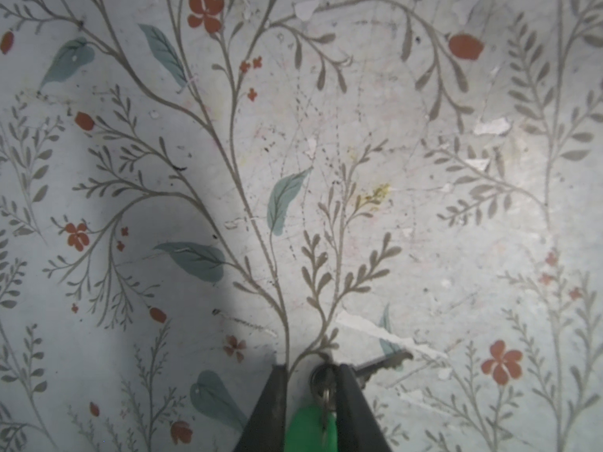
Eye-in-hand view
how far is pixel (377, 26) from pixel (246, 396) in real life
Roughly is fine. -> 144 mm
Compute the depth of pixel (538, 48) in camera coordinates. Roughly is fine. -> 82 mm
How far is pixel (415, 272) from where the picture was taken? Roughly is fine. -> 95 mm
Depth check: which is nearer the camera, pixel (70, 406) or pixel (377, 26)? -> pixel (377, 26)
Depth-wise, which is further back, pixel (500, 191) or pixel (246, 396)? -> pixel (246, 396)
